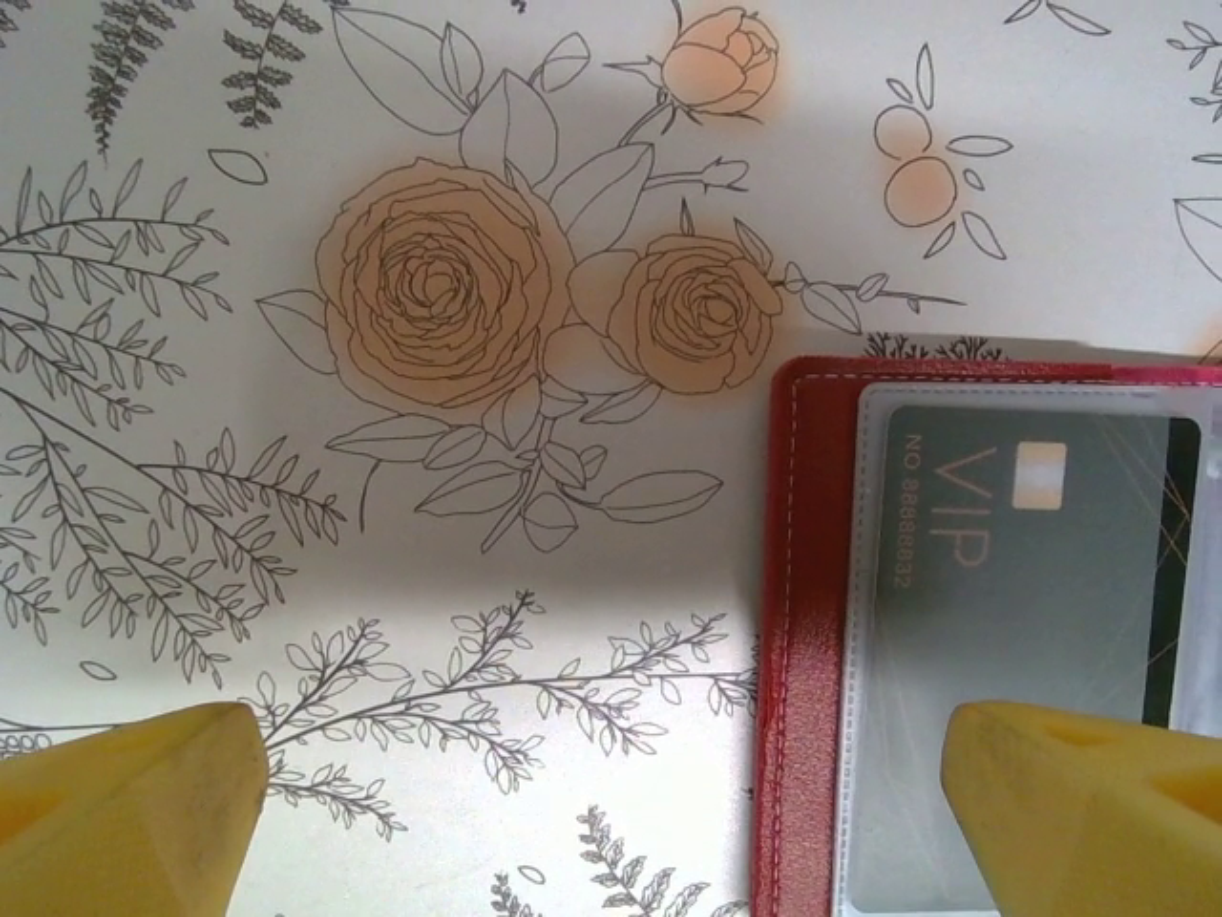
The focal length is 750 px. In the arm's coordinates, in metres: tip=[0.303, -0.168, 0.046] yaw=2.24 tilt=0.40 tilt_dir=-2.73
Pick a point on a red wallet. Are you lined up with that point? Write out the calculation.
Red wallet: pixel (816, 390)
Spot straight below the gripper: (609, 648)
Gap right in the image ≈ 0.033 m
Gap up in the image ≈ 0.044 m
Image right, in the arm's axes = (cos(yaw), sin(yaw)) = (cos(2.24), sin(2.24)) = (-0.620, 0.784)
Image up, in the arm's axes = (-sin(yaw), cos(yaw)) = (-0.784, -0.620)
Move = gap right × image right + gap up × image up = 0.033 × (-0.620, 0.784) + 0.044 × (-0.784, -0.620) = (-0.055, -0.001) m
Goal = tip + move = (0.303, -0.168) + (-0.055, -0.001) = (0.248, -0.169) m
Distance to move = √((-0.055)² + (-0.001)²) = 0.055 m
Lined up (within 0.02 m)? 0.055 ≥ 0.02, so no
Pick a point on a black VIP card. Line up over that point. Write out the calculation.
Black VIP card: pixel (1037, 526)
Spot straight below the gripper: (609, 648)
Gap right in the image ≈ 0.070 m
Gap up in the image ≈ 0.021 m
Image right, in the arm's axes = (cos(yaw), sin(yaw)) = (cos(2.24), sin(2.24)) = (-0.620, 0.784)
Image up, in the arm's axes = (-sin(yaw), cos(yaw)) = (-0.784, -0.620)
Move = gap right × image right + gap up × image up = 0.070 × (-0.620, 0.784) + 0.021 × (-0.784, -0.620) = (-0.060, 0.042) m
Goal = tip + move = (0.303, -0.168) + (-0.060, 0.042) = (0.243, -0.126) m
Distance to move = √((-0.060)² + 0.042²) = 0.073 m
Already lined up (within 0.02 m)? 0.073 ≥ 0.02, so no
